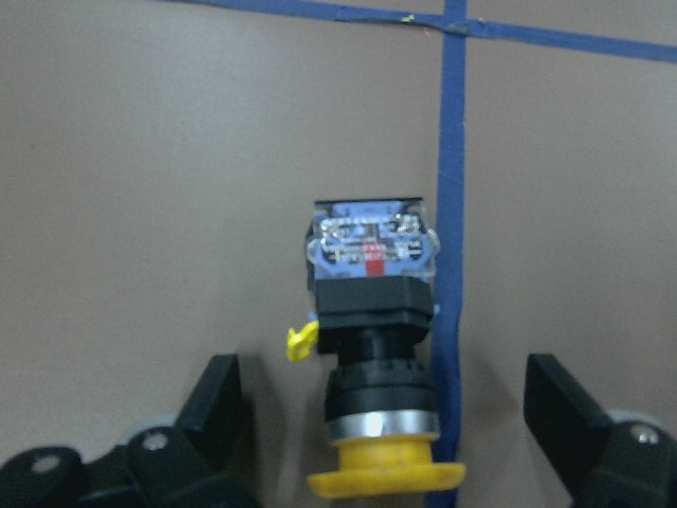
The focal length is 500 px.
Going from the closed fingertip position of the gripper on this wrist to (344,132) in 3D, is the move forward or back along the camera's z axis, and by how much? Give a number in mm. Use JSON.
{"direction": "forward", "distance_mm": 28}

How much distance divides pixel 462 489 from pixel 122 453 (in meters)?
0.093

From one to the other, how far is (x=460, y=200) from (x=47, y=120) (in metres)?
0.154

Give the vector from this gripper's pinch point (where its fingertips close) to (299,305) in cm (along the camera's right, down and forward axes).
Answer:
(-2.7, -2.2, 0.1)

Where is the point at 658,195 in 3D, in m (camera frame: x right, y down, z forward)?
(0.117, -0.021, 0.185)

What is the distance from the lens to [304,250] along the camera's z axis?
0.164m

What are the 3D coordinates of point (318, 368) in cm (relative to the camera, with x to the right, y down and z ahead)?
(-0.9, 3.6, 15.3)

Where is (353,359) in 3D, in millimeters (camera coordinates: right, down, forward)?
(2, 28, 129)

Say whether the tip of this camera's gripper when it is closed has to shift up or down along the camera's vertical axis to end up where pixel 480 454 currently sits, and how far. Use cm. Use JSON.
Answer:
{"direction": "down", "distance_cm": 2.1}

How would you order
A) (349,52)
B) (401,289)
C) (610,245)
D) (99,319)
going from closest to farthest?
1. (401,289)
2. (99,319)
3. (610,245)
4. (349,52)

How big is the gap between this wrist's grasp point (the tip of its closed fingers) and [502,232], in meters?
0.065

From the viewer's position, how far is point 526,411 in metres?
0.150

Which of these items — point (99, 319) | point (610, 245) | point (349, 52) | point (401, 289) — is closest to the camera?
point (401, 289)

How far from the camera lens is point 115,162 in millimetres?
176

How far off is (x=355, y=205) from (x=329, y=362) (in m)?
0.049

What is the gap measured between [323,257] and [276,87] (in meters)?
0.091

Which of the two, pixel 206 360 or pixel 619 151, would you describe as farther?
pixel 619 151

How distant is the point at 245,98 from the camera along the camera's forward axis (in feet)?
0.624

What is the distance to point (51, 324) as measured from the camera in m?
0.152

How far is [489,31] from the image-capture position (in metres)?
0.213

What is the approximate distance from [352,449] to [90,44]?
183mm

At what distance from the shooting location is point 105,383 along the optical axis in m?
0.146

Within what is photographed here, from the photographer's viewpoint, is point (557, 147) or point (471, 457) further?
point (557, 147)

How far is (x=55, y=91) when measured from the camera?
186 mm

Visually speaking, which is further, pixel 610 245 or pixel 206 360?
pixel 610 245

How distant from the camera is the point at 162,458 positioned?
0.097 meters

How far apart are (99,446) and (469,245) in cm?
13.0
